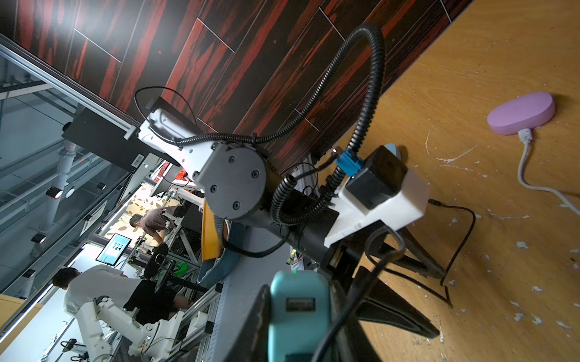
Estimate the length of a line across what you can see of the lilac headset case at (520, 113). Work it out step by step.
Physical span ~ 4.1 cm
Endpoints: (516, 98), (525, 127)
Apparent span = sqrt((525 - 516)**2 + (127 - 98)**2) = 30 px
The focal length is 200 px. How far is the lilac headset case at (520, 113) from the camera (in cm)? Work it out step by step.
Distance from the camera = focal length * physical span / apparent span = 200 * 4.1 / 30 = 27.3 cm
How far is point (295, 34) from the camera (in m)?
0.553
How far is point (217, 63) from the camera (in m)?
0.578
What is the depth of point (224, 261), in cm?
71.4
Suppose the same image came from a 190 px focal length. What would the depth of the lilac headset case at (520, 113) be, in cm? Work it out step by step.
Distance from the camera = focal length * physical span / apparent span = 190 * 4.1 / 30 = 26.0 cm
